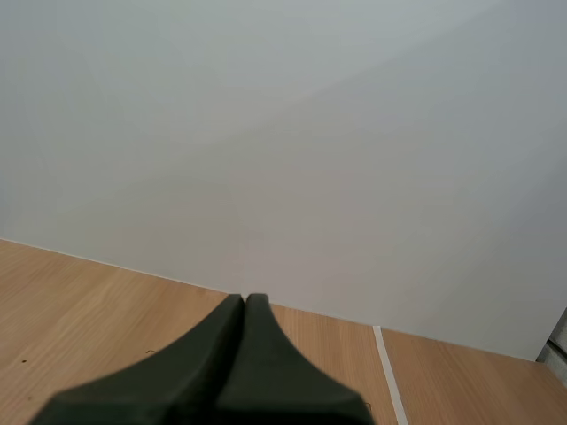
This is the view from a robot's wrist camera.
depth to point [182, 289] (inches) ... 20
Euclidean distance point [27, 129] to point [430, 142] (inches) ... 21
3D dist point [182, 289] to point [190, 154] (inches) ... 8
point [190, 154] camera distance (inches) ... 18
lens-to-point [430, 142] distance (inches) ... 17
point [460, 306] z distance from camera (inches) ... 20
